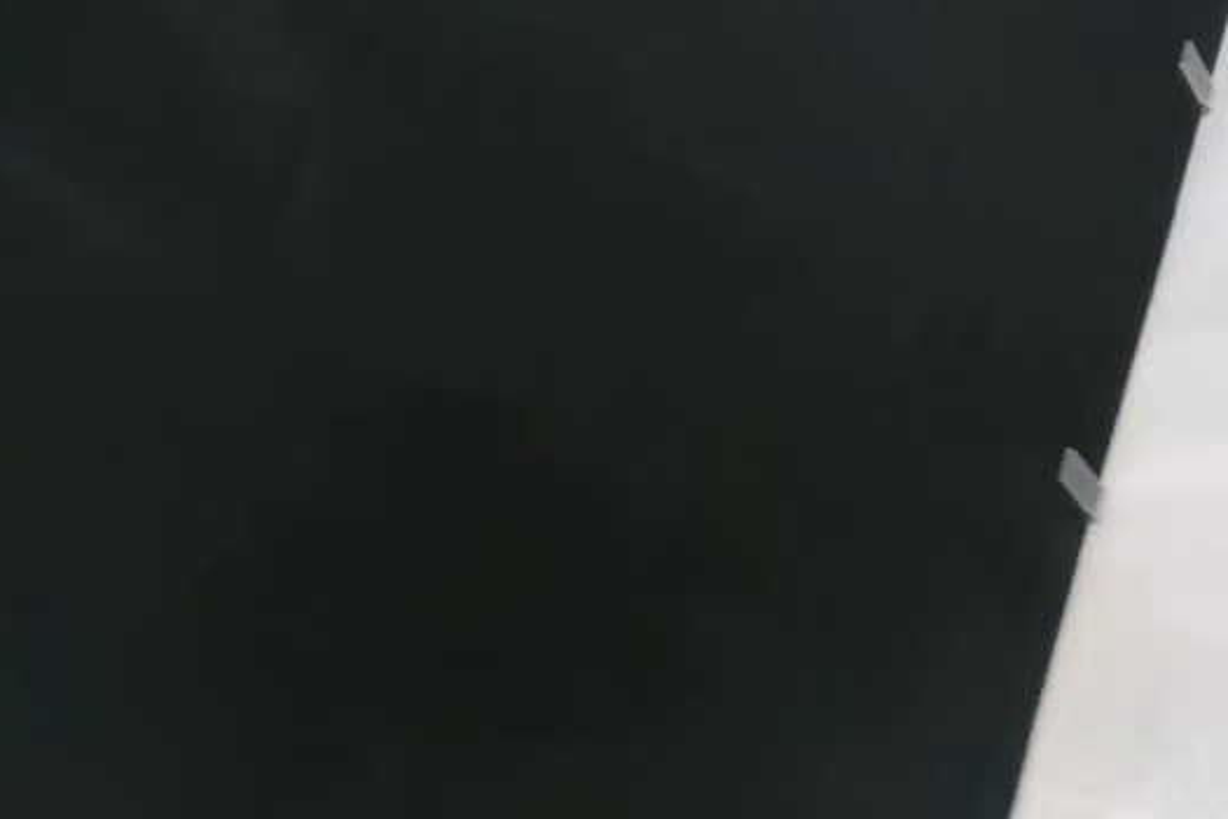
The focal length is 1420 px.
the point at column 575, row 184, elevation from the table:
0 cm
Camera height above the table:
34 cm
